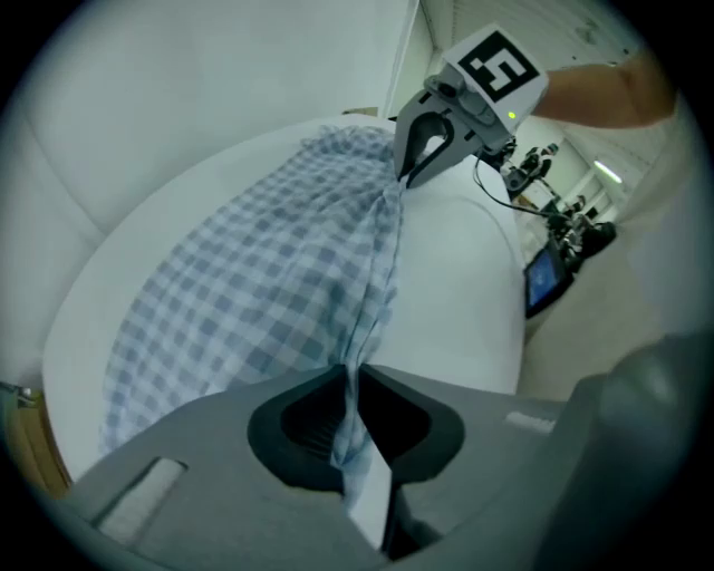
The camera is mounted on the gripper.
Given the pants at pixel 257,280 and the spot at 307,167, return the one farther from the camera. Tell me briefly.
Answer:
The farther one is the spot at 307,167.
Does the spot at 432,307 appear deeper in the image than the spot at 329,145? (Y/N)
Answer:
N
Could you check if the spot at 403,273 is closer to the camera than 90 millimeters? (Y/N)
Answer:
N
Say which is nearer to the lens: the spot at 478,270 or the spot at 266,342. Tell me briefly.
Answer:
The spot at 266,342, it seems.
is the spot at 351,328 further away than 190 millimeters from cam
(Y/N)
Answer:
N
